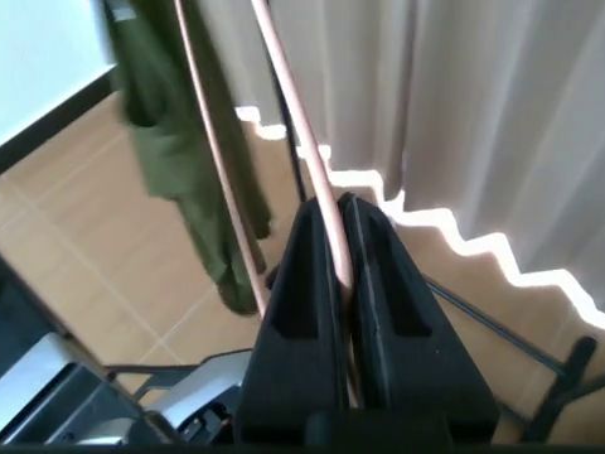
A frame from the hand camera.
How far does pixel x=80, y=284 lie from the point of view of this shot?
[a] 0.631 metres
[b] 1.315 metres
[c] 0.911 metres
b
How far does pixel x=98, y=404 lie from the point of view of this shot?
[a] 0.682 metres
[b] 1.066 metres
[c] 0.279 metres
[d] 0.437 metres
d
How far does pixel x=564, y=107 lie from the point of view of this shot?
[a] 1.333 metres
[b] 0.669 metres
b
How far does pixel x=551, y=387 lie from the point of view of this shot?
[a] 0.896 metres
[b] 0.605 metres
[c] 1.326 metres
a
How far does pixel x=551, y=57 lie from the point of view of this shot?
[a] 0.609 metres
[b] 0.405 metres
a
